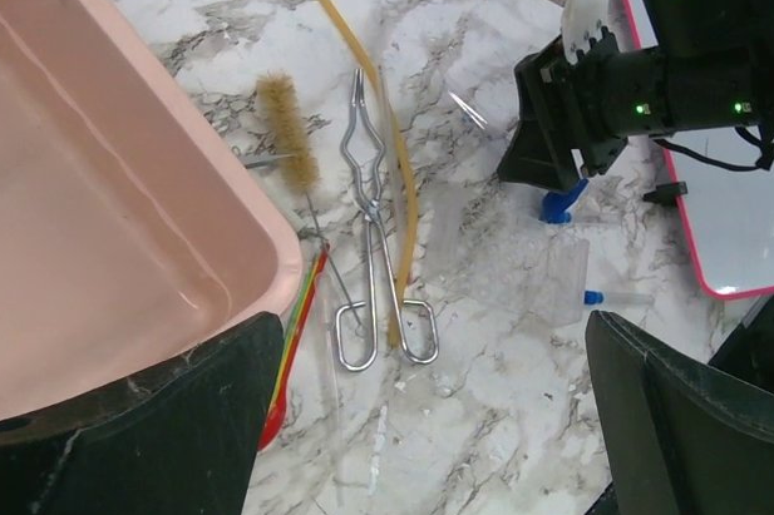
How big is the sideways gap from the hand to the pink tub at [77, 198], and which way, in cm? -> 22.5 cm left
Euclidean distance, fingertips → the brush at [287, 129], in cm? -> 30.5 cm
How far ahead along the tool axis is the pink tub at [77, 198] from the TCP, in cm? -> 15.6 cm
